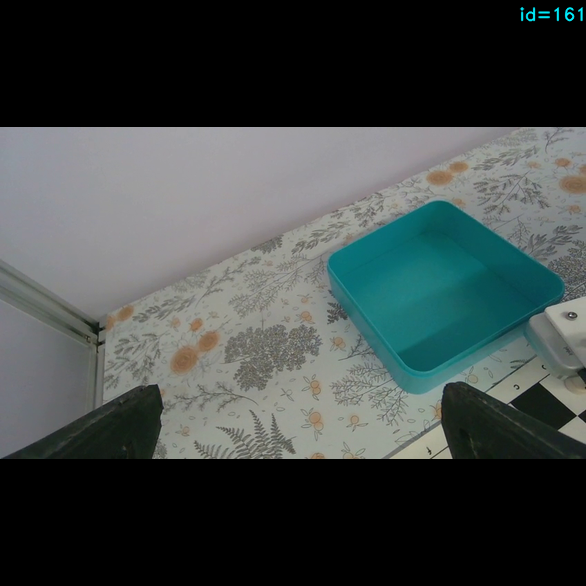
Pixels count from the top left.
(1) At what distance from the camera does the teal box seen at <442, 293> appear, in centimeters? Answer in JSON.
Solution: {"value_cm": 37.3}
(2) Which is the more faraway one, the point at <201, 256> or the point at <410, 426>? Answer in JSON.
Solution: {"value": "point at <201, 256>"}
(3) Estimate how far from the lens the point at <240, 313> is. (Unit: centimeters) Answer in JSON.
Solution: {"value_cm": 43.4}
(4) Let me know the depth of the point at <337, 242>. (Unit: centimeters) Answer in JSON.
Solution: {"value_cm": 46.9}
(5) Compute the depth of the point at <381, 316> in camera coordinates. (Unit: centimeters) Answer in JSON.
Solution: {"value_cm": 37.5}
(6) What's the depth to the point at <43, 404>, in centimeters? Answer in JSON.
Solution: {"value_cm": 37.8}
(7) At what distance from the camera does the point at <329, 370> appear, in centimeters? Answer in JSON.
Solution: {"value_cm": 35.3}
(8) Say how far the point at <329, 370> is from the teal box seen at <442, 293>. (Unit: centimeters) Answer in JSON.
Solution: {"value_cm": 17.2}
